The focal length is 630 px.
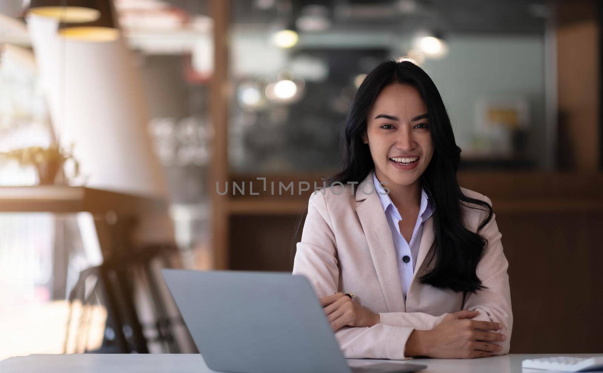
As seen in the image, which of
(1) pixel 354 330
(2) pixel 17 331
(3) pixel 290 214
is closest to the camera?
(1) pixel 354 330

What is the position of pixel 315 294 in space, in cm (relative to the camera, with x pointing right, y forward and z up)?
(2, 85, -15)

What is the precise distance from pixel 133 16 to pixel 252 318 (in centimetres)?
437

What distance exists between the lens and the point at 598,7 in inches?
171

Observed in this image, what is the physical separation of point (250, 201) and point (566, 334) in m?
1.75

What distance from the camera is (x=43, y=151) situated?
8.03ft

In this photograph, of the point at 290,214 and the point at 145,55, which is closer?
the point at 290,214

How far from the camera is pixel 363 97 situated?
1.49m

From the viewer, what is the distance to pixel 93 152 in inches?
112

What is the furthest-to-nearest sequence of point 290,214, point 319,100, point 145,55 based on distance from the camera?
point 319,100 > point 145,55 > point 290,214

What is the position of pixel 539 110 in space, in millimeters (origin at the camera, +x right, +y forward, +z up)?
(2443, 6457, 776)

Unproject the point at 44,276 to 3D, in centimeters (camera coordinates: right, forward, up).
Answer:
(-111, 272, -39)

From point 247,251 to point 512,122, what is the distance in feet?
13.7

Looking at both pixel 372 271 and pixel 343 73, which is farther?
pixel 343 73

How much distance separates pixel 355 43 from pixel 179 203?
2776 millimetres

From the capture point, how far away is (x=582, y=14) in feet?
14.0

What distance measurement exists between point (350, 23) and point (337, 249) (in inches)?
218

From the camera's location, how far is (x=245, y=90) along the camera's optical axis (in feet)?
20.7

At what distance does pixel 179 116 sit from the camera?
5.11m

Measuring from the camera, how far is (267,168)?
20.5 feet

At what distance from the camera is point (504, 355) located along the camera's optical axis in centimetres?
119

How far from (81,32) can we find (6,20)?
0.54 meters

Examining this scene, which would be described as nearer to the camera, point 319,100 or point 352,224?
point 352,224
